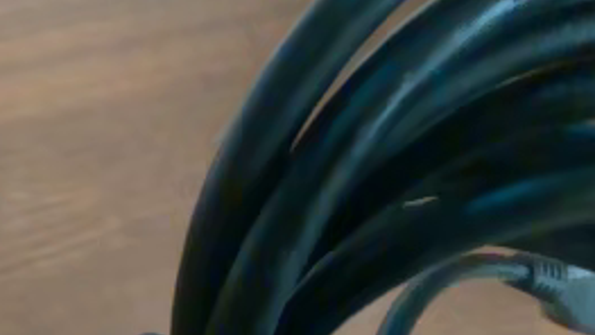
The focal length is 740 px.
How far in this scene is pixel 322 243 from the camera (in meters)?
0.09

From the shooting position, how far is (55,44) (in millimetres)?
501

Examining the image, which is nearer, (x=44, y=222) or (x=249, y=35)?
(x=44, y=222)

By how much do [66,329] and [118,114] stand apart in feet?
0.50

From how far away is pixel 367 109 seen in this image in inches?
3.09

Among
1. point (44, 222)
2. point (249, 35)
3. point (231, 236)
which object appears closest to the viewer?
point (231, 236)

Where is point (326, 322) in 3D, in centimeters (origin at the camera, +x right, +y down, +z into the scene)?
(0.3, 1.8, 8.7)

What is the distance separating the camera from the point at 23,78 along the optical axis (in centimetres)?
47.6

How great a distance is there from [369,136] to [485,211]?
0.051 ft

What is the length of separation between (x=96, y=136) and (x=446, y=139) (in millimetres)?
419

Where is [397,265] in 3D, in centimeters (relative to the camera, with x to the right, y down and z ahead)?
(1.1, 1.1, 8.5)

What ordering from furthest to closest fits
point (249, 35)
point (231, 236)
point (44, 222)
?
point (249, 35)
point (44, 222)
point (231, 236)

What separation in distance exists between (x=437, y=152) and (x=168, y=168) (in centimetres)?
41.6

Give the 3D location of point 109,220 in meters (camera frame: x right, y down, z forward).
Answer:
(-0.116, 0.032, 0.450)

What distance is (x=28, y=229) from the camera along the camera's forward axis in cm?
42.4

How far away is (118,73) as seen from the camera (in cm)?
51.1

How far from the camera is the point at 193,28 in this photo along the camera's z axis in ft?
1.85

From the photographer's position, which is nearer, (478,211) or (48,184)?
(478,211)

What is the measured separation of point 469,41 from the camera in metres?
0.08

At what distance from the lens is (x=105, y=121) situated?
0.49 m
